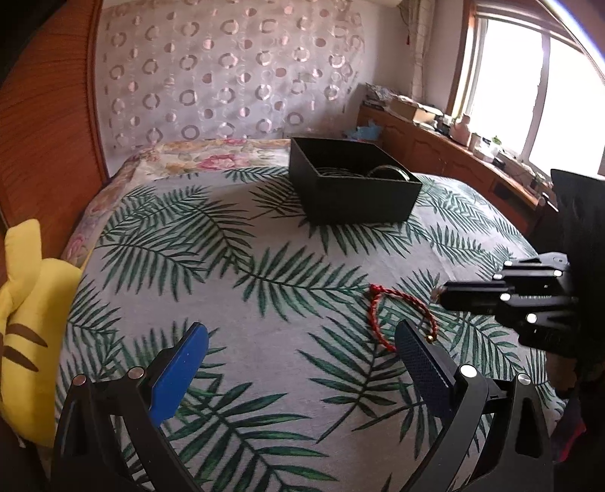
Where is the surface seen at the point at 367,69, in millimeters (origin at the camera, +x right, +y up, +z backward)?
(623, 1797, -1626)

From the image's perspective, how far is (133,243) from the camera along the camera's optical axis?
192 millimetres

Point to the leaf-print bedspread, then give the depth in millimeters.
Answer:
[264, 340], 145 millimeters

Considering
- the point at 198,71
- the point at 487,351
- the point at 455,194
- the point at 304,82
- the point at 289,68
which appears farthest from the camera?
the point at 304,82

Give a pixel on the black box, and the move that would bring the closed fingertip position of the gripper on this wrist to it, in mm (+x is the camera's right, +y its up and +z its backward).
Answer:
(351, 189), offset (47, 100, -81)

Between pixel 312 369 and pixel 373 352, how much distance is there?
0.145 feet

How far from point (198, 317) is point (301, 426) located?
10.0 centimetres

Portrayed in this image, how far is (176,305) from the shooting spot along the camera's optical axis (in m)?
0.153

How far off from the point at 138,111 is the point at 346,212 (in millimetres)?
2105

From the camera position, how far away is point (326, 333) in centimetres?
15.4

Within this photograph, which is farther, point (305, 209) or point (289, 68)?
point (289, 68)

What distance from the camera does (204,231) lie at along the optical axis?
214 millimetres

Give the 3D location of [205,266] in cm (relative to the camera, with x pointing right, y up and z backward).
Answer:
(-8.1, -0.8, -18.4)

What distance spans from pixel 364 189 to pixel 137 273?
0.226 m

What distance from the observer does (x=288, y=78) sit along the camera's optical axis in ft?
5.098

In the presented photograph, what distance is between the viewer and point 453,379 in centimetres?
6.2

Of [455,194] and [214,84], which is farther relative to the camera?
[214,84]

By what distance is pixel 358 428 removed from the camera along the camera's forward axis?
0.108 m

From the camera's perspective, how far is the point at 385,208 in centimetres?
24.1
